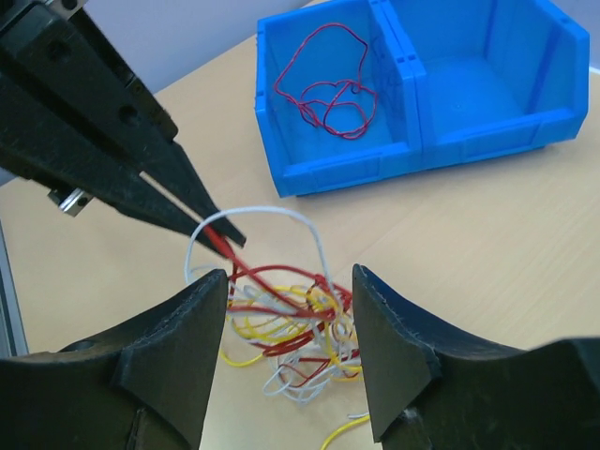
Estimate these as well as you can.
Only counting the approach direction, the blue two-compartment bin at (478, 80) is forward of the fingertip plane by 0.365 meters.
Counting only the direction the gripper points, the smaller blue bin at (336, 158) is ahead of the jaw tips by 0.213 meters.
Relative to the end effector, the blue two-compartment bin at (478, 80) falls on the right.
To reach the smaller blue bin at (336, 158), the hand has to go right.
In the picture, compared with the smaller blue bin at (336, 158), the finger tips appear lower.
